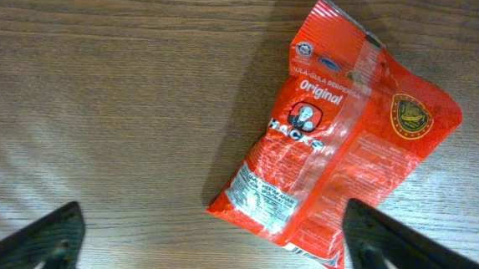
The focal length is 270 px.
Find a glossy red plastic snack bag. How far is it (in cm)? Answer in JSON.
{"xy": [362, 119], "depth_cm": 15.3}
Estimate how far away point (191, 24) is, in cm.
16.7
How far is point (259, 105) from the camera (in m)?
0.186
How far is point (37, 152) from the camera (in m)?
0.201
